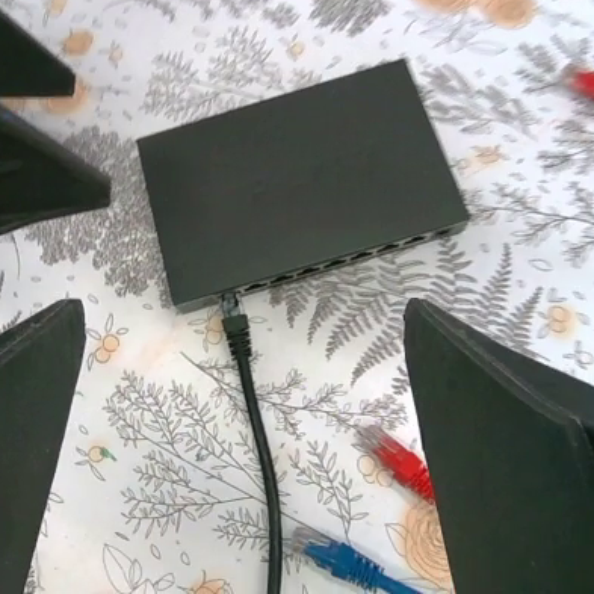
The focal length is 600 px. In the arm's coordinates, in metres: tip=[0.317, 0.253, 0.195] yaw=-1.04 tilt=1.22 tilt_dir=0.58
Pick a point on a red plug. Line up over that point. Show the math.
Red plug: pixel (407, 469)
Spot straight below the gripper: (291, 386)
Error right in the picture ≈ 0.055 m
Error up in the picture ≈ -0.041 m
Picture right, in the arm's axes = (cos(yaw), sin(yaw)) = (cos(-1.04), sin(-1.04)) = (0.506, -0.862)
Picture up, in the arm's axes = (-sin(yaw), cos(yaw)) = (0.862, 0.506)
Move = error right · picture right + error up · picture up = 0.055 · (0.506, -0.862) + (-0.041) · (0.862, 0.506) = (-0.008, -0.068) m
New position = tip + move = (0.317, 0.253) + (-0.008, -0.068) = (0.309, 0.185) m
Distance to move = √((-0.008)² + (-0.068)²) = 0.068 m
Lined up to begin with (within 0.02 m)? 0.068 ≥ 0.02, so no
